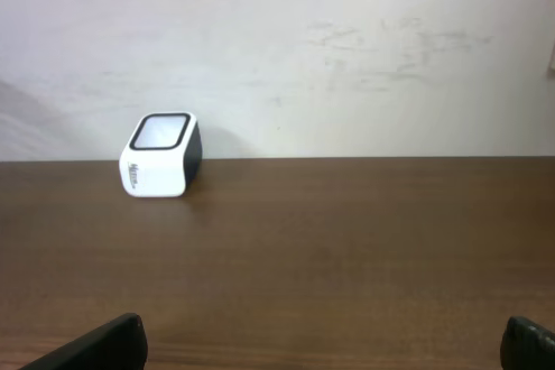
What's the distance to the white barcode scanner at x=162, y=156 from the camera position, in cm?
Around 49.3 cm
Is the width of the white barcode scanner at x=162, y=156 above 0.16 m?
No
